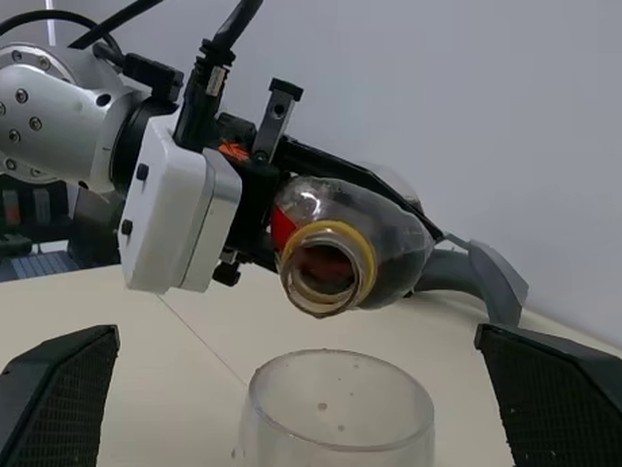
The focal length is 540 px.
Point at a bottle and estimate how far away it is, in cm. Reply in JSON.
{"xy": [352, 251], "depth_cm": 16.5}
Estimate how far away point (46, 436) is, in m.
0.068
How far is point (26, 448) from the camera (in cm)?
6.3
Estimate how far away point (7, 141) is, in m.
0.226
